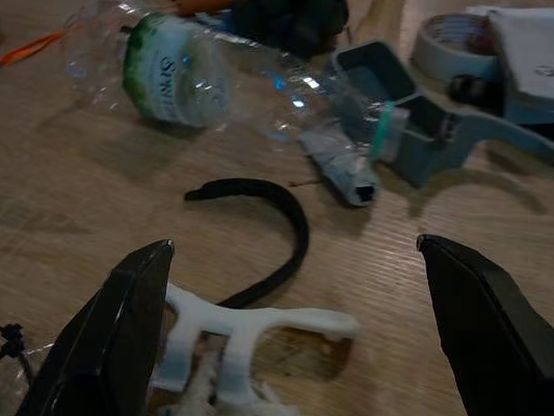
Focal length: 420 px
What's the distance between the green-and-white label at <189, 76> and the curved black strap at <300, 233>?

5.0 inches.

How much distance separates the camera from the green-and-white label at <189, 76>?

10.8 inches.

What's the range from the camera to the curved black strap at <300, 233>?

9.6 inches.

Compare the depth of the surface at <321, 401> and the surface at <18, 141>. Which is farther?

The surface at <18, 141>.

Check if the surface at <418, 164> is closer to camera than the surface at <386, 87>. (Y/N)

Y.

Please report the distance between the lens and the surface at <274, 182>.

10.9 inches.

